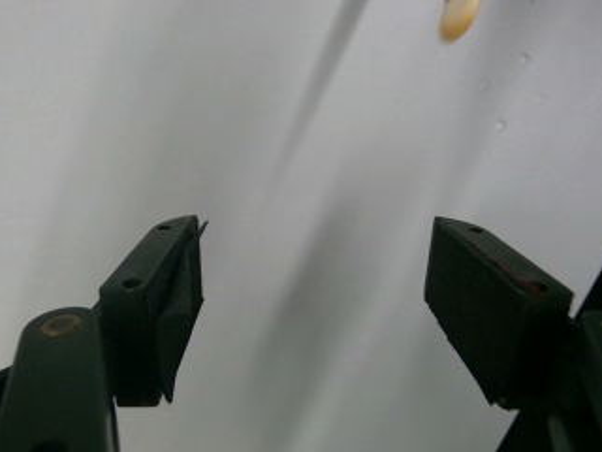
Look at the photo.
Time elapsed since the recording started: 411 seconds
Estimate the distance between the camera and the bare white table at pixel column 19, row 142. Round it.
That's 15 centimetres.
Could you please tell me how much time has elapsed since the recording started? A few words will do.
411 seconds
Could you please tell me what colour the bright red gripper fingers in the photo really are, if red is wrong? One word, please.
Black
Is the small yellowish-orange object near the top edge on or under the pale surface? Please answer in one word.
On
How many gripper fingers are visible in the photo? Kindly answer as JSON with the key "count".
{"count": 2}
